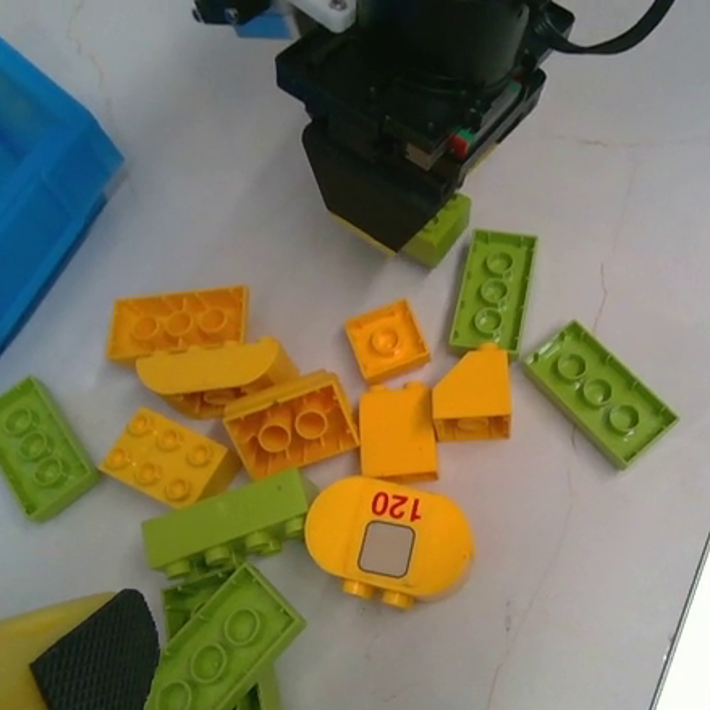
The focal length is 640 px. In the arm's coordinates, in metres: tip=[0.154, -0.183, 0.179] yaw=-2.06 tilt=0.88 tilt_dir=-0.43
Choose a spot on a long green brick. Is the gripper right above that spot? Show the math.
Long green brick: at (591, 387)
Spot straight below the gripper: (493, 659)
Error right in the image: about 0.046 m
Error up in the image: about 0.109 m
Image right, in the arm's axes = (cos(yaw), sin(yaw)) = (cos(-2.06), sin(-2.06)) = (-0.470, -0.883)
Image up, in the arm's axes = (-sin(yaw), cos(yaw)) = (0.883, -0.470)
Move = error right * image right + error up * image up = 0.046 * (-0.470, -0.883) + 0.109 * (0.883, -0.470) = (0.075, -0.092) m
Goal = tip + move = (0.154, -0.183) + (0.075, -0.092) = (0.229, -0.275) m
Length of the move = sqrt(0.075^2 + (-0.092)^2) = 0.119 m
Lined up (within 0.02 m)? 0.119 >= 0.02, so no
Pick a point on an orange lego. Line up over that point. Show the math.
Orange lego: at (164, 460)
Spot straight below the gripper: (493, 659)
Error right in the image: about -0.136 m
Error up in the image: about 0.077 m
Image right, in the arm's axes = (cos(yaw), sin(yaw)) = (cos(-2.06), sin(-2.06)) = (-0.470, -0.883)
Image up, in the arm's axes = (-sin(yaw), cos(yaw)) = (0.883, -0.470)
Move = error right * image right + error up * image up = -0.136 * (-0.470, -0.883) + 0.077 * (0.883, -0.470) = (0.132, 0.084) m
Goal = tip + move = (0.154, -0.183) + (0.132, 0.084) = (0.286, -0.099) m
Length of the move = sqrt(0.132^2 + 0.084^2) = 0.156 m
Lined up already (within 0.02 m)? 0.156 >= 0.02, so no
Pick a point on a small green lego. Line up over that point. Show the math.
Small green lego: at (498, 267)
Spot straight below the gripper: (493, 659)
Error right in the image: about 0.009 m
Error up in the image: about 0.173 m
Image right, in the arm's axes = (cos(yaw), sin(yaw)) = (cos(-2.06), sin(-2.06)) = (-0.470, -0.883)
Image up, in the arm's axes = (-sin(yaw), cos(yaw)) = (0.883, -0.470)
Move = error right * image right + error up * image up = 0.009 * (-0.470, -0.883) + 0.173 * (0.883, -0.470) = (0.149, -0.089) m
Goal = tip + move = (0.154, -0.183) + (0.149, -0.089) = (0.303, -0.272) m
Length of the move = sqrt(0.149^2 + (-0.089)^2) = 0.174 m
Lined up already (within 0.02 m)? 0.174 >= 0.02, so no
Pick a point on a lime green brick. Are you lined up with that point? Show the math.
Lime green brick: at (217, 655)
Spot straight below the gripper: (493, 659)
Error right in the image: about -0.097 m
Error up in the image: about 0.001 m
Image right, in the arm's axes = (cos(yaw), sin(yaw)) = (cos(-2.06), sin(-2.06)) = (-0.470, -0.883)
Image up, in the arm's axes = (-sin(yaw), cos(yaw)) = (0.883, -0.470)
Move = error right * image right + error up * image up = -0.097 * (-0.470, -0.883) + 0.001 * (0.883, -0.470) = (0.046, 0.085) m
Goal = tip + move = (0.154, -0.183) + (0.046, 0.085) = (0.200, -0.098) m
Length of the move = sqrt(0.046^2 + 0.085^2) = 0.097 m
Lined up (within 0.02 m)? 0.097 >= 0.02, so no
